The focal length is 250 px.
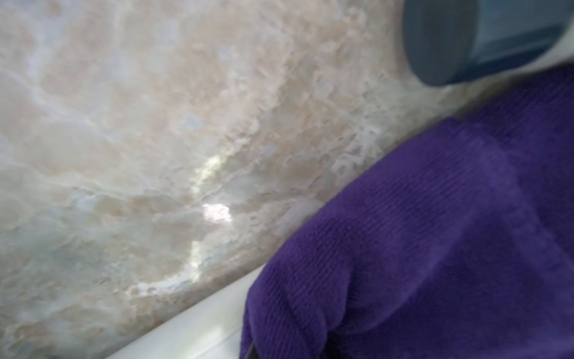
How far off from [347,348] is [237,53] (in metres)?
0.104

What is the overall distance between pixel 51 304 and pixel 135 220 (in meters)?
0.064

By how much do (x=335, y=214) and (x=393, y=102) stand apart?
39mm

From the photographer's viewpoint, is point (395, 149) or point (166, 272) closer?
point (395, 149)

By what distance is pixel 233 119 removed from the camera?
8.3 cm

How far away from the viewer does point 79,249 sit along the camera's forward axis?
10.3 cm

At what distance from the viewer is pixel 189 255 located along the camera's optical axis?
102 millimetres

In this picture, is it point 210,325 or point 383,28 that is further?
point 210,325

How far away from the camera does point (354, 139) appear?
0.083 m

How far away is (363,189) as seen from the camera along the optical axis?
0.083 metres

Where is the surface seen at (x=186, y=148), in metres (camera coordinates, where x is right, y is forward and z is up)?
(-0.034, 0.087, 0.010)

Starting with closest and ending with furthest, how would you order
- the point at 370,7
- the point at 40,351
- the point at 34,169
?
the point at 370,7
the point at 34,169
the point at 40,351

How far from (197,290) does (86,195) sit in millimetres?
55

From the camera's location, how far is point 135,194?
0.307 feet

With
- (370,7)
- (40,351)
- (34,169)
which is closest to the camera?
(370,7)

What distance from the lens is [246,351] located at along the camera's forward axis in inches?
3.19

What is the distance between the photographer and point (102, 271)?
106mm

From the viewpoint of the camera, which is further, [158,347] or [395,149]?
[158,347]

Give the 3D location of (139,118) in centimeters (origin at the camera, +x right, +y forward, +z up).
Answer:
(-4.8, 8.4, 1.8)

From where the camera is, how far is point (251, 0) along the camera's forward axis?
2.81 inches

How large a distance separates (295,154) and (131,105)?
5.4 cm

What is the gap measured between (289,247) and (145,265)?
6.5cm

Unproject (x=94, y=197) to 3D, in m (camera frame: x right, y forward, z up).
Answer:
(-0.071, 0.094, -0.006)
